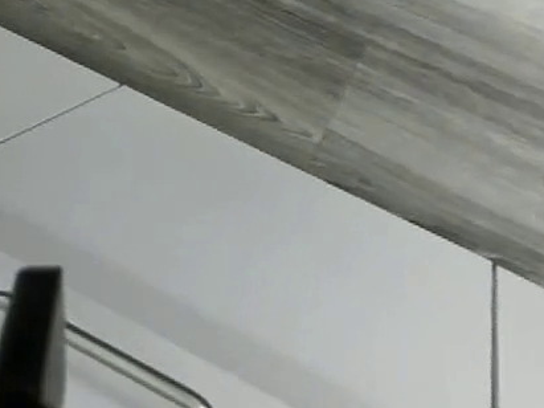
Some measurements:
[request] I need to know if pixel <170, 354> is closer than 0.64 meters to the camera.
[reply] yep
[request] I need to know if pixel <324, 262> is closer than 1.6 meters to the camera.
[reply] yep
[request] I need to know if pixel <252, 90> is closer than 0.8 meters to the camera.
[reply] nope
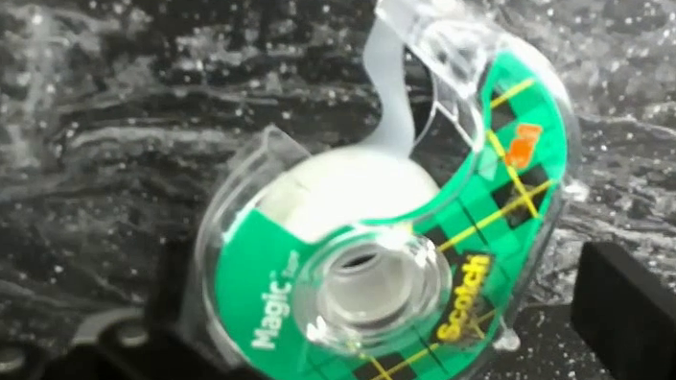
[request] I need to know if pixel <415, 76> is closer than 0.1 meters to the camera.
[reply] nope
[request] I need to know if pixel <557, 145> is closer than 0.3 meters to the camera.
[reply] yep
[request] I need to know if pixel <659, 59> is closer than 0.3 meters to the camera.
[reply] yep
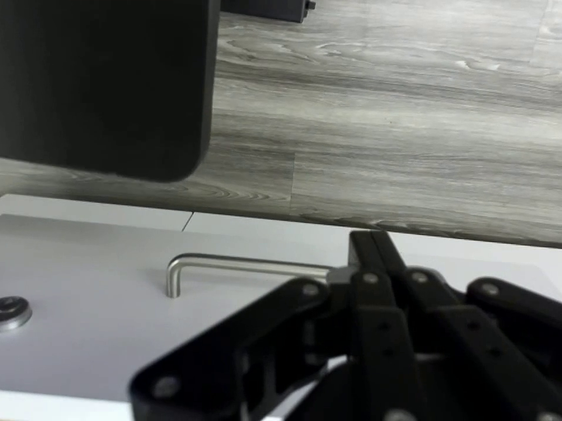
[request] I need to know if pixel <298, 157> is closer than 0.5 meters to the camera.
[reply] nope
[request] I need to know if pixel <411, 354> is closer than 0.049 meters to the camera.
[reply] nope
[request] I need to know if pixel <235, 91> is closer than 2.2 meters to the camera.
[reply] yep
